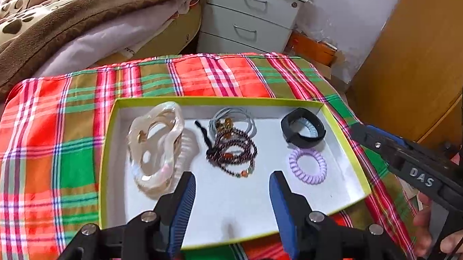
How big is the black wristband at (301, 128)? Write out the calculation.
True size ≈ 5.3 cm
Opposite edges: (289, 112), (315, 146)
Apparent size = √((315 - 289)² + (146 - 112)²) = 43 px
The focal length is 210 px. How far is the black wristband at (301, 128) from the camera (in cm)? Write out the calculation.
Distance = focal length × true size / apparent size = 210 × 5.3 / 43 = 25.9 cm
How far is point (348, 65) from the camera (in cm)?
125.0
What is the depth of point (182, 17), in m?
0.71
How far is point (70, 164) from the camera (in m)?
0.17
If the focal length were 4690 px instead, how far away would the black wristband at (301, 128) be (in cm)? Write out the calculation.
Distance = focal length × true size / apparent size = 4690 × 5.3 / 43 = 578.1 cm
